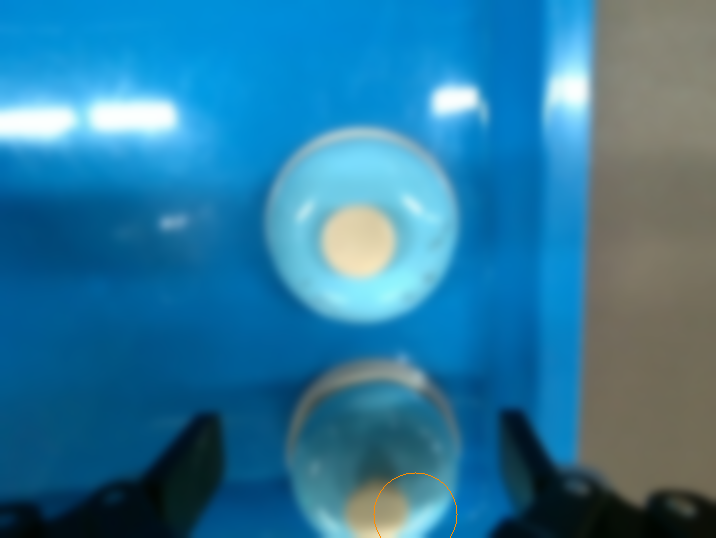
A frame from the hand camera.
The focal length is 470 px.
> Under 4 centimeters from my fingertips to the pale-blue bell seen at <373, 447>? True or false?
true
